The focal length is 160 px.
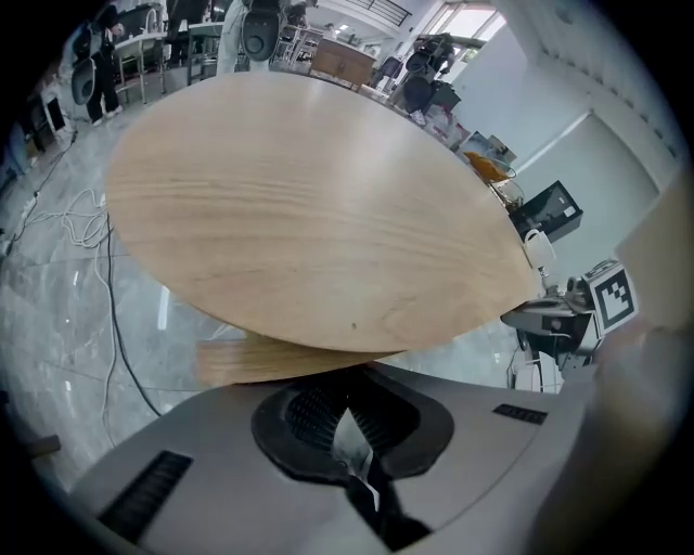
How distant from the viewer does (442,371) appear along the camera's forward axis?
0.627 m

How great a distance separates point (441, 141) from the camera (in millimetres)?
2043

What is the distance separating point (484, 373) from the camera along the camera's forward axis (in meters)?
0.745

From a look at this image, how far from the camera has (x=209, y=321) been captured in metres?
0.375
